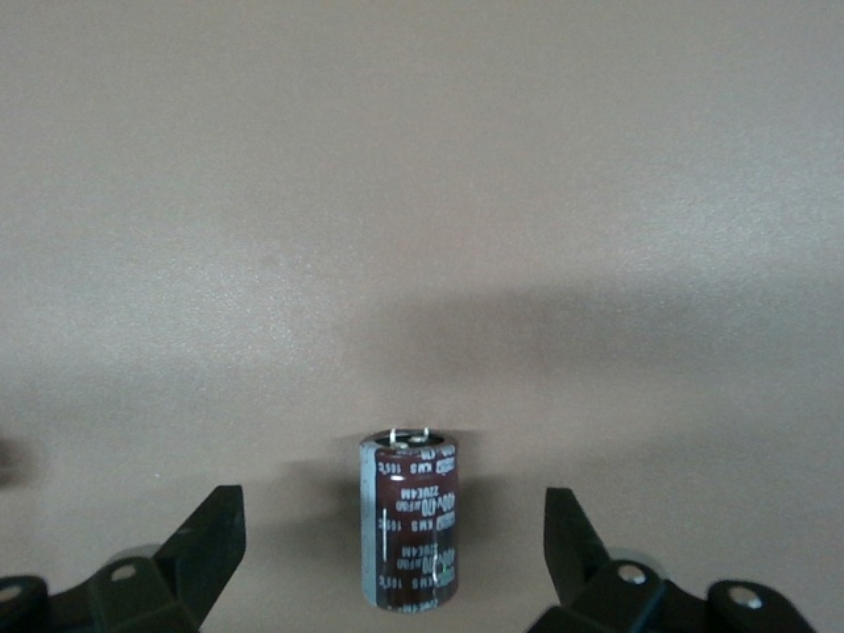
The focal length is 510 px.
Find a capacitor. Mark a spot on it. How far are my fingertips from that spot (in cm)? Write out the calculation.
Where the fingertips would meet: at (394, 515), depth ≈ 16.4 cm
Capacitor: at (409, 464), depth ≈ 14.3 cm
Ahead = object depth - fingertip depth = 14.3 - 16.4 = -2.1 cm
Right of the fingertips ≈ 0.6 cm
Down from the fingertips ≈ -2.2 cm
Straight-line distance = sqrt(ahead^2 + right^2 + down^2) = sqrt((-2.1)^2 + 0.6^2 + (-2.2)^2) = 3.1 cm
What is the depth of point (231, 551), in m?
0.143
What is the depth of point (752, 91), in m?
0.169
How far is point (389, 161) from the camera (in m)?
0.172
